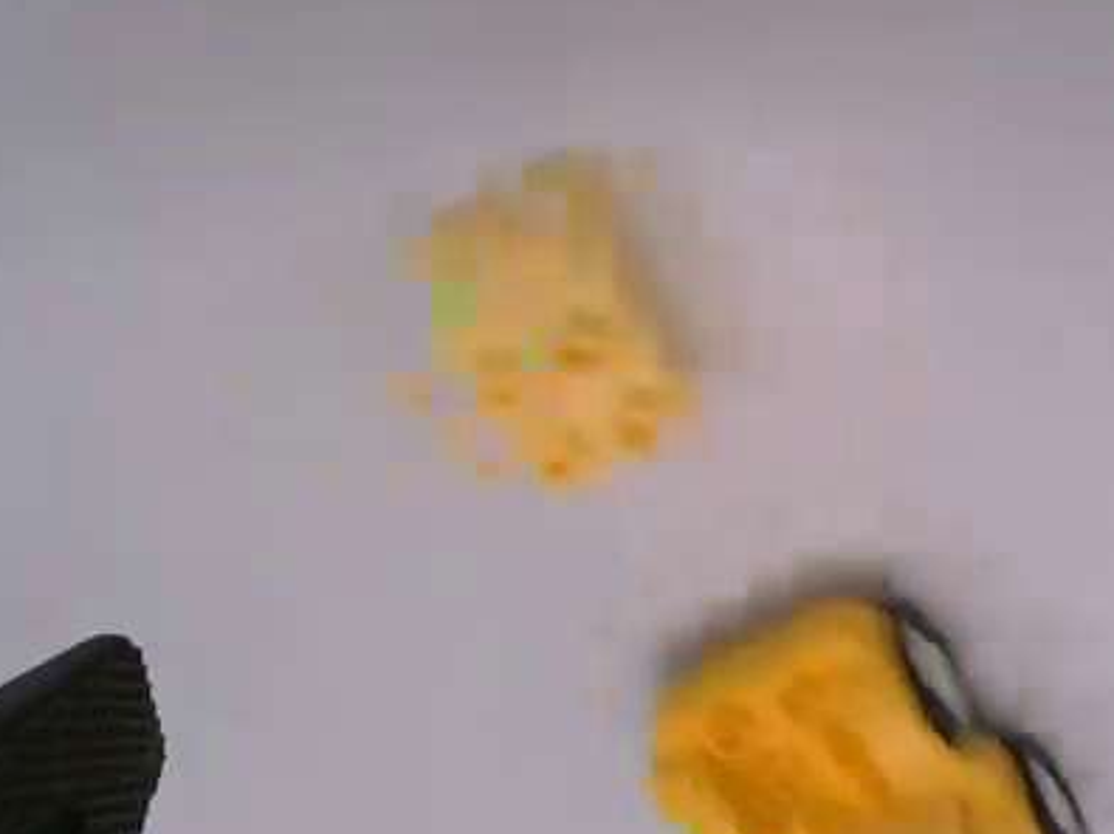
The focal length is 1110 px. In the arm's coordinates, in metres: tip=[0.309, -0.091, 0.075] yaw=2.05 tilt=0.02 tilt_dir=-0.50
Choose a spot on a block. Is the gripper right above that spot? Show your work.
Block: at (559, 325)
Going straight down, the gripper lands at: (693, 213)
Offset right in the image ≈ -0.022 m
Offset up in the image ≈ -0.014 m
Image right, in the arm's axes = (cos(yaw), sin(yaw)) = (cos(2.05), sin(2.05)) = (-0.461, 0.887)
Image up, in the arm's axes = (-sin(yaw), cos(yaw)) = (-0.887, -0.461)
Move = offset right * image right + offset up * image up = -0.022 * (-0.461, 0.887) + (-0.014) * (-0.887, -0.461) = (0.023, -0.013) m
Target = tip + move = (0.309, -0.091) + (0.023, -0.013) = (0.332, -0.104) m
Distance to move = sqrt(0.023^2 + (-0.013)^2) = 0.026 m
Lined up (within 0.02 m)? 0.026 >= 0.02, so no
